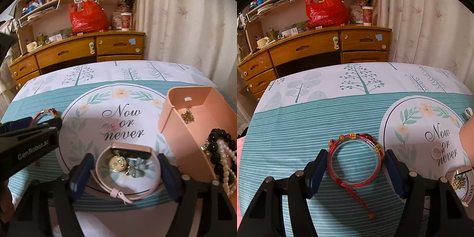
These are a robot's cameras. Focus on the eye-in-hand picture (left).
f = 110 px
Would you say the surface at x=53, y=165 sits under 0.2 m away from the camera? Answer yes or no.
yes
Would you say the surface at x=77, y=154 sits under 0.3 m away from the camera? Answer yes or no.
yes
Would you say the peach plastic tray at x=168, y=125 sits under 0.3 m away from the camera? Answer yes or no.
yes
Would you say the pink-strapped watch at x=124, y=164 sits under 0.04 m away from the camera? Answer yes or no.
no
Would you say the surface at x=155, y=127 sits under 0.2 m away from the camera? Answer yes or no.
yes
Would you say the surface at x=78, y=131 sits under 0.3 m away from the camera? Answer yes or no.
yes
From the camera, how far is the surface at x=98, y=166 in metres? A rough figure will do. Reply in plain English.
From the viewpoint of this photo, the surface at x=98, y=166 is 0.10 m away.
